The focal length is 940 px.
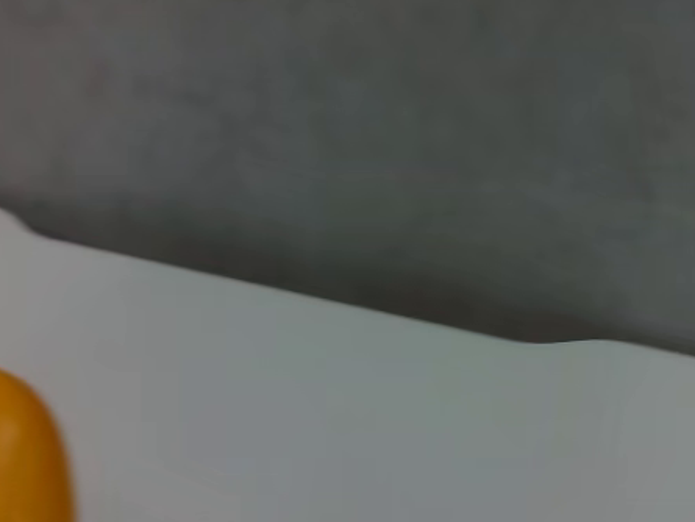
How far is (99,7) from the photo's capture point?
0.575m

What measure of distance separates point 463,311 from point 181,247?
19.2cm

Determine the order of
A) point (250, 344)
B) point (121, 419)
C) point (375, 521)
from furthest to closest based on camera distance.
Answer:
1. point (250, 344)
2. point (121, 419)
3. point (375, 521)

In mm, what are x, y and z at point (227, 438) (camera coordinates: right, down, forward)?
(-58, 85, 457)

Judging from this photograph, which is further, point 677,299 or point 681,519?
point 677,299

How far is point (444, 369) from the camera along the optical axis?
0.518 meters

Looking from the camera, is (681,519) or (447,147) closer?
(681,519)

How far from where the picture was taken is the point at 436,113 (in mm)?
536

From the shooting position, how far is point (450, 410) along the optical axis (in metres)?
0.486

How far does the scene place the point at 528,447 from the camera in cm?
46.4

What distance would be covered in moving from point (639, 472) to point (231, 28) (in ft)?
1.077

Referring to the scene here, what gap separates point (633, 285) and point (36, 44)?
1.303ft

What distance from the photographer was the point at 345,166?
1.864ft

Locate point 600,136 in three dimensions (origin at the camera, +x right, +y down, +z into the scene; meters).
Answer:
(0.137, -0.068, 0.515)

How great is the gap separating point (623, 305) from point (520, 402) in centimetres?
10.4

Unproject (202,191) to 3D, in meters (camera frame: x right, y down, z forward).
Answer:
(-0.094, -0.045, 0.608)

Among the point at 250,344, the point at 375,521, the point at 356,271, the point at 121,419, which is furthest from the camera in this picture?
the point at 356,271

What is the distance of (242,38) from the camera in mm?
553

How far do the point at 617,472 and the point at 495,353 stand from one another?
4.07 inches

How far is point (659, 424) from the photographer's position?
0.487 metres

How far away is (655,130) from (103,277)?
334mm

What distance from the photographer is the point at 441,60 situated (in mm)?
521

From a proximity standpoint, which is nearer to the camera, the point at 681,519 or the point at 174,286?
the point at 681,519
